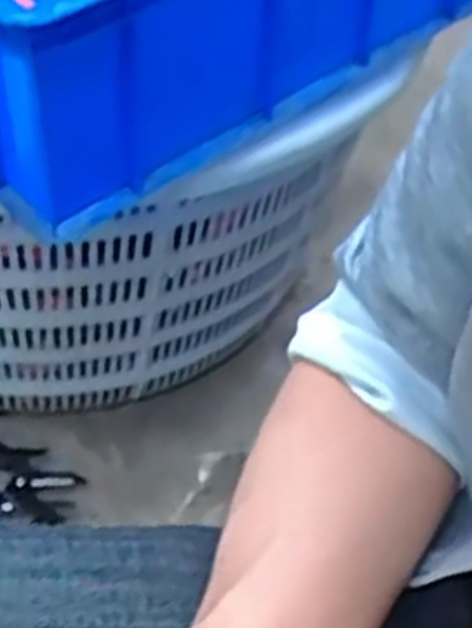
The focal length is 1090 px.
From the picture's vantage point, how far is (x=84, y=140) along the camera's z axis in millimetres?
554

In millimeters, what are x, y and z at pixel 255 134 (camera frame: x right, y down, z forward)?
(11, -108, 653)

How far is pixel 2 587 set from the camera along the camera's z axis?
0.38m

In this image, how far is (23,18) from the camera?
471 mm

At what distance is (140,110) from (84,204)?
0.06 meters

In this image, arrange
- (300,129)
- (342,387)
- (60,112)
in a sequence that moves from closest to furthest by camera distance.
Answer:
(342,387)
(60,112)
(300,129)

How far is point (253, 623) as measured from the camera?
0.34 metres

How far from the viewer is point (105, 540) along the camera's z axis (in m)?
0.42

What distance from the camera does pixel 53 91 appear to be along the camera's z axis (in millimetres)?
514

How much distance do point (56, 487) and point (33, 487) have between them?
17 millimetres

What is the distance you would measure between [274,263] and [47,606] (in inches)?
19.72

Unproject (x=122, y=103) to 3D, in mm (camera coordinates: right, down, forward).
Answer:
(-58, -109, 553)

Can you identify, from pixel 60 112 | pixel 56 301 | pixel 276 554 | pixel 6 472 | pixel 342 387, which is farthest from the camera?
pixel 6 472

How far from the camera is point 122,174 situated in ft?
1.93

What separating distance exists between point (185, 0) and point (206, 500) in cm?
44.6

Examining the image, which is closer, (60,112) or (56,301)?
(60,112)

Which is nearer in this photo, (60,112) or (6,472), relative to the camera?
(60,112)

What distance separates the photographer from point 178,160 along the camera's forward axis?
0.61 metres

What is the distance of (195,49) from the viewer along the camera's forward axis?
1.857ft

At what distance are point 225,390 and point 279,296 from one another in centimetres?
9.3

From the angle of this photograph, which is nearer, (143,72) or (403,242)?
(403,242)

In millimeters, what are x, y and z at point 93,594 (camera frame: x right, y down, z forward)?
(-52, 101, 396)

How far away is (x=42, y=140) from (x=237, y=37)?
125 millimetres
